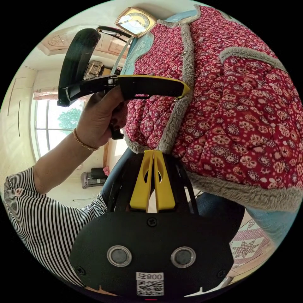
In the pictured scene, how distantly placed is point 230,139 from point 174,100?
0.144m

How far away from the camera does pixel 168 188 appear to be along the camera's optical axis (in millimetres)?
71

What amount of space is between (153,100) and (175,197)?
0.808ft

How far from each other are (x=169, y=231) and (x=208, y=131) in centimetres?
14.9

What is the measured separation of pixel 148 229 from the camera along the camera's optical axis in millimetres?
40

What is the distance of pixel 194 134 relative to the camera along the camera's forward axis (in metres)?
0.148

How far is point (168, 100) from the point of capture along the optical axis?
18.8cm

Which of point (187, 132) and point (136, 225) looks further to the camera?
point (187, 132)

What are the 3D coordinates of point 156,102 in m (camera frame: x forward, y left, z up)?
(0.212, -0.011, 0.136)

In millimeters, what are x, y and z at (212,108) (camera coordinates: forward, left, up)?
(122, -105, 79)

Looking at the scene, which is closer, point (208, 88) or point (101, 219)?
point (101, 219)

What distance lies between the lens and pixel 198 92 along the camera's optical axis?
14.5 centimetres

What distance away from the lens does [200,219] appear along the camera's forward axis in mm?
43

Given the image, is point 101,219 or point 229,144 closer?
point 101,219

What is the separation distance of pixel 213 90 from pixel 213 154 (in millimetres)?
124

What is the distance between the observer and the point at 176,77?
173 mm

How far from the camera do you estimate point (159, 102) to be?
0.203 m
